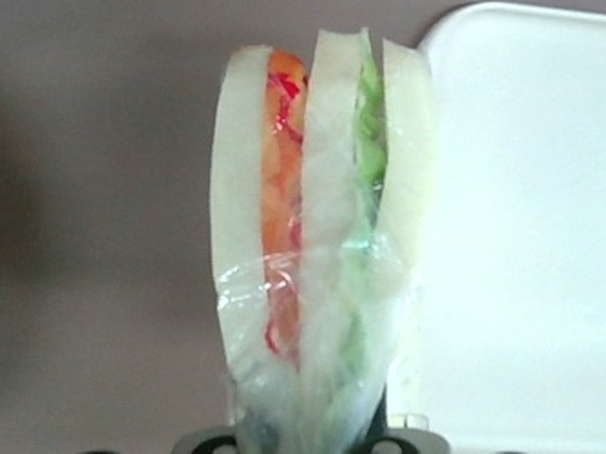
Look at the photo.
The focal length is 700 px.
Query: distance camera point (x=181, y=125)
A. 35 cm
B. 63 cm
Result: A. 35 cm
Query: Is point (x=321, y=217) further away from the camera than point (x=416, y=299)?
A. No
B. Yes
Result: A. No
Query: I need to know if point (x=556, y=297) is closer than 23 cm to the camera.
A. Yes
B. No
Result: B. No
